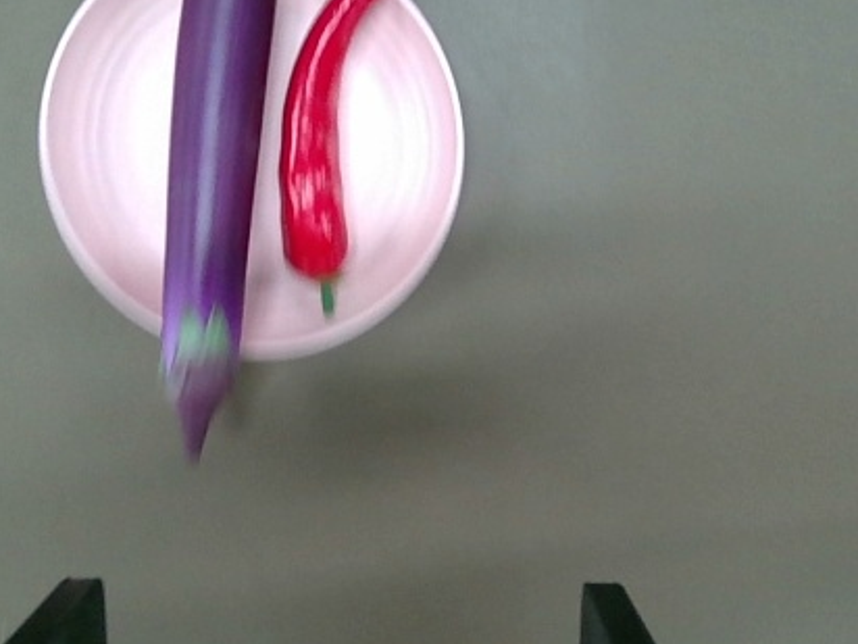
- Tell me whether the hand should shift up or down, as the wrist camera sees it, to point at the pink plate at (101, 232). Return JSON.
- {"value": "up"}
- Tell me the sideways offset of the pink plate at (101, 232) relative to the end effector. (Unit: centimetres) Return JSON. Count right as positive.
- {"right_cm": -13.3}
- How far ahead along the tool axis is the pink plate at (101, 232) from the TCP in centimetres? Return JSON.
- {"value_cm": 23.1}
